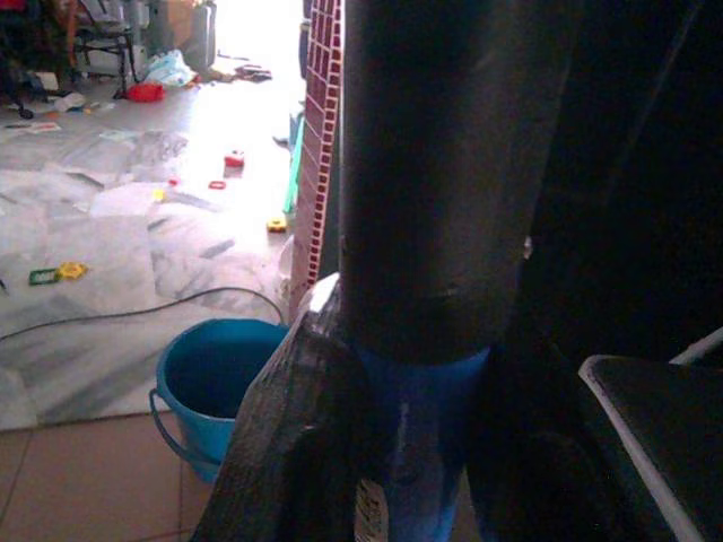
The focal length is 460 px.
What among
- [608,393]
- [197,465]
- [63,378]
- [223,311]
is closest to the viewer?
[608,393]

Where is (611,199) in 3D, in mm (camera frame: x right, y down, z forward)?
(438, -116, 804)

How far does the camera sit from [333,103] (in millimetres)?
779

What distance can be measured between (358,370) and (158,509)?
3.187ft

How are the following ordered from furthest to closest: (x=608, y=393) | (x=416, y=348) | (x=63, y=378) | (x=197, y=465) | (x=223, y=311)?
(x=223, y=311) > (x=63, y=378) > (x=197, y=465) > (x=608, y=393) > (x=416, y=348)

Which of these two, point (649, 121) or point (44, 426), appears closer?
point (649, 121)

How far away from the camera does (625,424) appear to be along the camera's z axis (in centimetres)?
64.9

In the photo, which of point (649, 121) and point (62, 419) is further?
point (62, 419)

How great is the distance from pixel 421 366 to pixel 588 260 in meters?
0.897

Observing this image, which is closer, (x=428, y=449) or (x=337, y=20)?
(x=428, y=449)

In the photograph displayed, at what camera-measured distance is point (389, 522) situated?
85 mm

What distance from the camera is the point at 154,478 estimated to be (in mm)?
892

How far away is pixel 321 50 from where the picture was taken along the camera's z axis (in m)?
0.810

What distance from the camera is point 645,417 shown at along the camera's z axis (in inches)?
25.61

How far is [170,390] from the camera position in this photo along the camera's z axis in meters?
0.814

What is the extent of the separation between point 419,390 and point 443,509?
1.36 inches

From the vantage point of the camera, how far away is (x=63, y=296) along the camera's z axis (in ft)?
4.193

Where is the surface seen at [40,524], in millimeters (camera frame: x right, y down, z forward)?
(-563, 453, 807)

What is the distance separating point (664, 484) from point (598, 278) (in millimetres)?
398

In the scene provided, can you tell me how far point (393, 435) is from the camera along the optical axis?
2.91 inches

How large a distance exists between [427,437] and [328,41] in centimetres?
81.7

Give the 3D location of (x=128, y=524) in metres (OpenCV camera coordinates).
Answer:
(-0.421, 0.466, 0.824)

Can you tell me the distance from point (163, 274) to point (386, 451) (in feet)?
4.856
